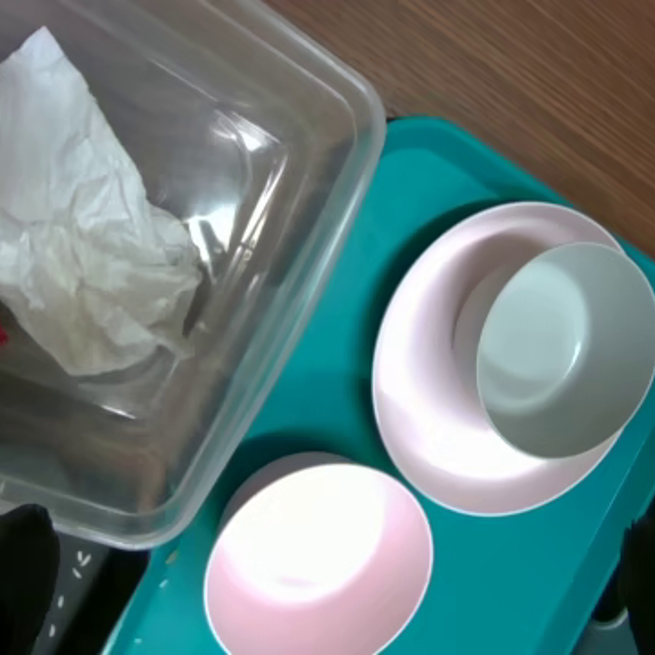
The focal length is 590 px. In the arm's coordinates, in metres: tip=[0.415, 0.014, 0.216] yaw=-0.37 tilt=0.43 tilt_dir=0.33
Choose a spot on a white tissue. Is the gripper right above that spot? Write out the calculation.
White tissue: pixel (39, 219)
Going straight down, the gripper lands at: (196, 319)
Error right in the picture: about -0.064 m
Error up in the picture: about 0.050 m
Picture right, in the arm's axes = (cos(yaw), sin(yaw)) = (cos(-0.37), sin(-0.37)) = (0.932, -0.362)
Picture up, in the arm's axes = (-sin(yaw), cos(yaw)) = (0.362, 0.932)
Move = error right * picture right + error up * picture up = -0.064 * (0.932, -0.362) + 0.050 * (0.362, 0.932) = (-0.042, 0.070) m
New position = tip + move = (0.415, 0.014) + (-0.042, 0.070) = (0.373, 0.084) m
Length of the move = sqrt((-0.042)^2 + 0.070^2) = 0.082 m
Lined up (within 0.02 m)? 0.082 >= 0.02, so no
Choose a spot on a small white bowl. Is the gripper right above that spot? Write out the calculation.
Small white bowl: pixel (322, 554)
Going straight down, the gripper lands at: (196, 319)
Error right in the picture: about 0.066 m
Error up in the picture: about -0.139 m
Picture right, in the arm's axes = (cos(yaw), sin(yaw)) = (cos(-0.37), sin(-0.37)) = (0.932, -0.362)
Picture up, in the arm's axes = (-sin(yaw), cos(yaw)) = (0.362, 0.932)
Move = error right * picture right + error up * picture up = 0.066 * (0.932, -0.362) + (-0.139) * (0.362, 0.932) = (0.011, -0.153) m
New position = tip + move = (0.415, 0.014) + (0.011, -0.153) = (0.426, -0.139) m
Length of the move = sqrt(0.011^2 + (-0.153)^2) = 0.153 m
Lined up (within 0.02 m)? 0.153 >= 0.02, so no
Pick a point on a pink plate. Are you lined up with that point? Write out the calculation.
Pink plate: pixel (459, 463)
Going straight down, the gripper lands at: (196, 319)
Error right in the picture: about 0.152 m
Error up in the picture: about -0.094 m
Picture right, in the arm's axes = (cos(yaw), sin(yaw)) = (cos(-0.37), sin(-0.37)) = (0.932, -0.362)
Picture up, in the arm's axes = (-sin(yaw), cos(yaw)) = (0.362, 0.932)
Move = error right * picture right + error up * picture up = 0.152 * (0.932, -0.362) + (-0.094) * (0.362, 0.932) = (0.108, -0.143) m
New position = tip + move = (0.415, 0.014) + (0.108, -0.143) = (0.523, -0.129) m
Length of the move = sqrt(0.108^2 + (-0.143)^2) = 0.179 m
Lined up (within 0.02 m)? 0.179 >= 0.02, so no
